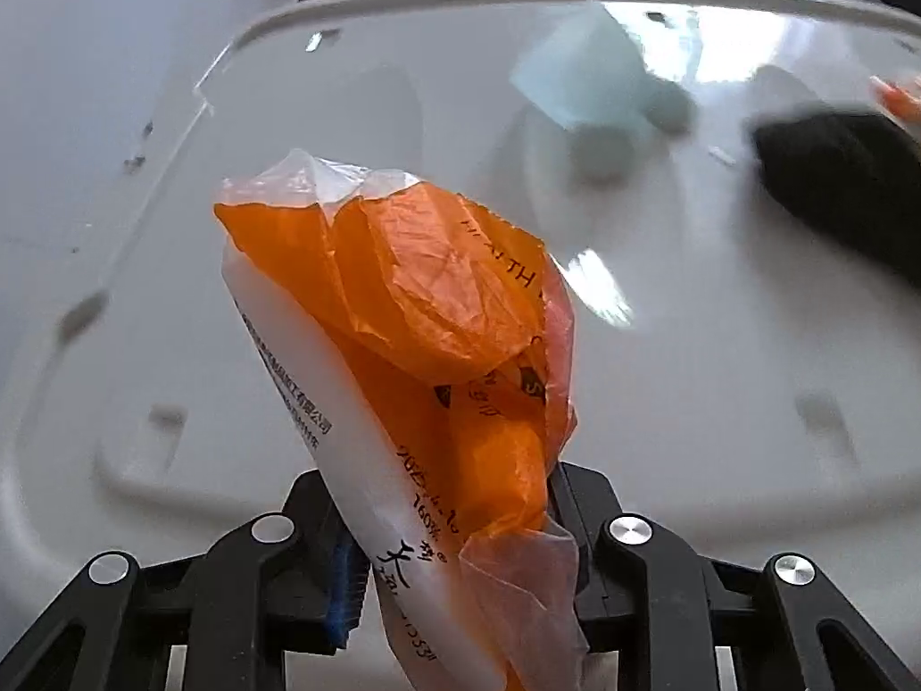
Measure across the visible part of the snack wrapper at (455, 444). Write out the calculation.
Physical span ≈ 4.0 cm
Opposite edges: (333, 500), (567, 394)
Span in the image = √((567 − 333)² + (500 − 394)²) = 257 px
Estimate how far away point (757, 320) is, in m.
0.177
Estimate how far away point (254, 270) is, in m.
0.081
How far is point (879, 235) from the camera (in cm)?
17.3
